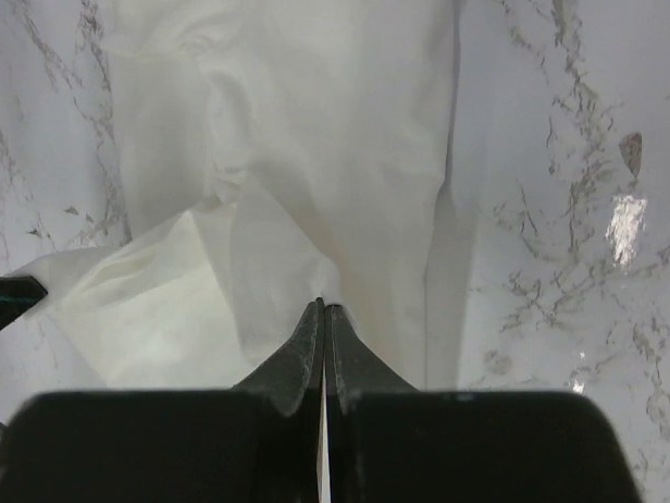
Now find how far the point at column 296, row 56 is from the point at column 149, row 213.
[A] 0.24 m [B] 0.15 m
[B] 0.15 m
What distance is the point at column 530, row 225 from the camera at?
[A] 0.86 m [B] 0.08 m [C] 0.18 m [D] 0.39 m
[C] 0.18 m
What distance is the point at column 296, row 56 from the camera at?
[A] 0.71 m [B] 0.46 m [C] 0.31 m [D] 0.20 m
[D] 0.20 m
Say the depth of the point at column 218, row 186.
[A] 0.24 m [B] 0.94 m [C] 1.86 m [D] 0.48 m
[A] 0.24 m
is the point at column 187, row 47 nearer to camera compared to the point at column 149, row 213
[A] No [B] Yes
[B] Yes
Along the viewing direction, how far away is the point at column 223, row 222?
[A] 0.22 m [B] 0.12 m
[A] 0.22 m
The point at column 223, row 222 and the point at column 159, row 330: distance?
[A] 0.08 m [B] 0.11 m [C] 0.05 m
[A] 0.08 m
